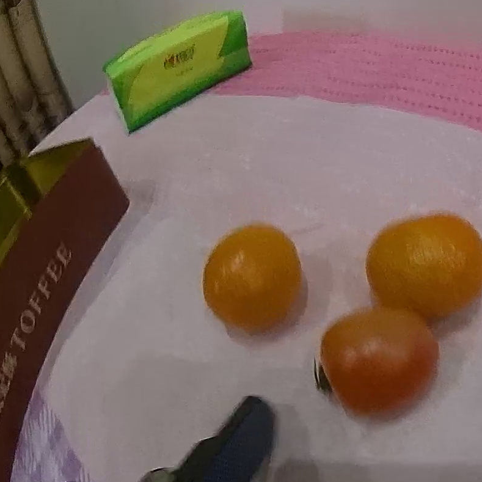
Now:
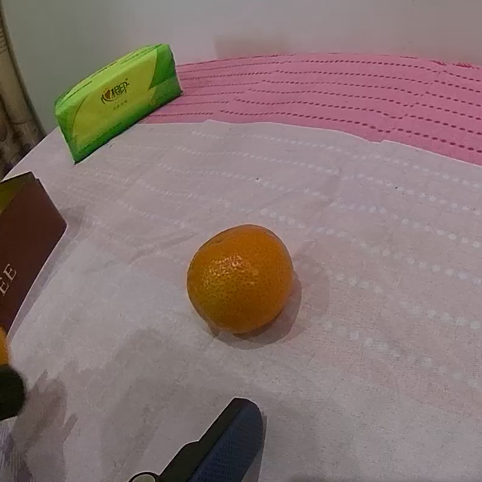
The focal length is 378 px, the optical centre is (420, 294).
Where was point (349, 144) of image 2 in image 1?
[474, 141]
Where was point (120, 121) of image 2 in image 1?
[184, 89]
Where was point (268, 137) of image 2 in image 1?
[379, 121]
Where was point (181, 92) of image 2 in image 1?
[251, 64]
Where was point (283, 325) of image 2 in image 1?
[455, 334]
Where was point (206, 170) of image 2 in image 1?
[312, 151]
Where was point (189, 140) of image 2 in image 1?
[280, 116]
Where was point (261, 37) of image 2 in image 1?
[338, 15]
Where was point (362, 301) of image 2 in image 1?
out of view
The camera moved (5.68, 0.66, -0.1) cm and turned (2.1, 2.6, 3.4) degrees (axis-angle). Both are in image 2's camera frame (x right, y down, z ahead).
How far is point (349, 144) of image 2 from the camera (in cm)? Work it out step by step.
Same point in image 1: (474, 141)
Lens distortion: too large to triangulate
Depth by eye: about 20.1 cm
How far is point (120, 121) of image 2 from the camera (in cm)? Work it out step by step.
Same point in image 1: (184, 89)
Lens distortion: too large to triangulate
Depth by eye: about 24.4 cm
